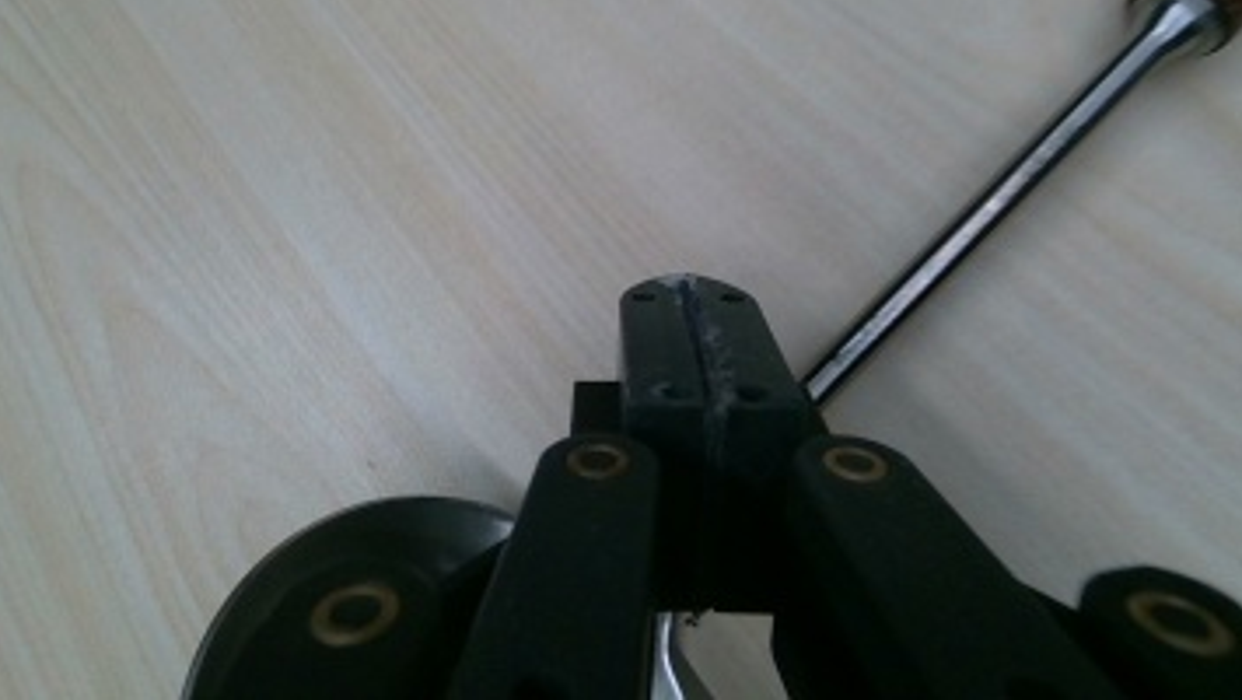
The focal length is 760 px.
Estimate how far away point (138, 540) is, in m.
0.144
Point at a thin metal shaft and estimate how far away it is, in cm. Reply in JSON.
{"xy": [1180, 12], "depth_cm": 12.9}
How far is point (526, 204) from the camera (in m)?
0.147
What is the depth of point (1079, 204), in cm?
13.1
